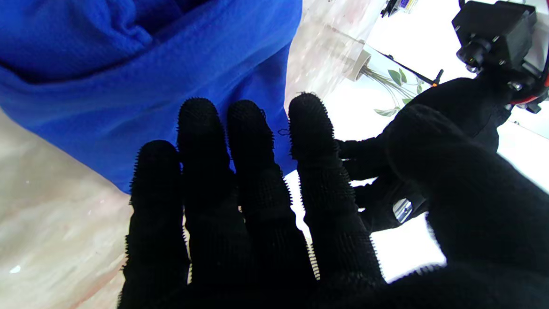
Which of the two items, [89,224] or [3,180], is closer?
[3,180]

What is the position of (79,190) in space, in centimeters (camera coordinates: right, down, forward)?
(-14.3, 2.6, 18.8)

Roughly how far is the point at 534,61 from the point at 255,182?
21.8 cm

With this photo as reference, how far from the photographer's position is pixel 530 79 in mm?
179

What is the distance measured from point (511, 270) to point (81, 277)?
0.327 m

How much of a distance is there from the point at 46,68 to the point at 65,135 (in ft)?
0.131

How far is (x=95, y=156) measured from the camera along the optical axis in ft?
0.515

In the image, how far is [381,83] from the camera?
1.032m

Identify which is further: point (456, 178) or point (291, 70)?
point (291, 70)

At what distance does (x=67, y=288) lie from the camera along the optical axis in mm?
243

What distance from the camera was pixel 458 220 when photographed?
0.061 metres

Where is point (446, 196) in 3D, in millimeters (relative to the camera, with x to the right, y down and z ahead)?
(43, 11, 64)

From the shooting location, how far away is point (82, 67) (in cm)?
10.9

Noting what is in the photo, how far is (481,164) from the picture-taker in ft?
0.198

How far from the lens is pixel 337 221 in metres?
0.091

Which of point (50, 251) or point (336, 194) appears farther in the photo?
point (50, 251)

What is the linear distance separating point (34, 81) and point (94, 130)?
0.037 m

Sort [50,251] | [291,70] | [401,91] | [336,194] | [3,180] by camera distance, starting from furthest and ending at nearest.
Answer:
[401,91] → [291,70] → [50,251] → [3,180] → [336,194]

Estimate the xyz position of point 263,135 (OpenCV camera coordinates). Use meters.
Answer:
(-0.004, -0.008, 0.106)

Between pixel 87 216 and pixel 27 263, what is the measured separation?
4.6 centimetres

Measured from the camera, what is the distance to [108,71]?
4.47 inches

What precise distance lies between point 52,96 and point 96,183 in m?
0.112

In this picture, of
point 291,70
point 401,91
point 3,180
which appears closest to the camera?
point 3,180
